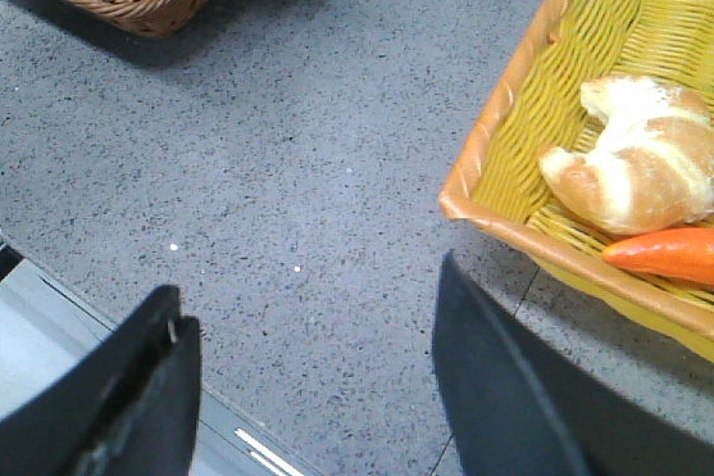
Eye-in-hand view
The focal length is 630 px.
1. How far sideways must you move the gripper to be aligned with the carrot, in cm? Format: JSON Positive means right.
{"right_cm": 17.3}
2. From the fingertips, how far forward (along the gripper axis) is the carrot, in cm? Format: JSON
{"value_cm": 16.7}
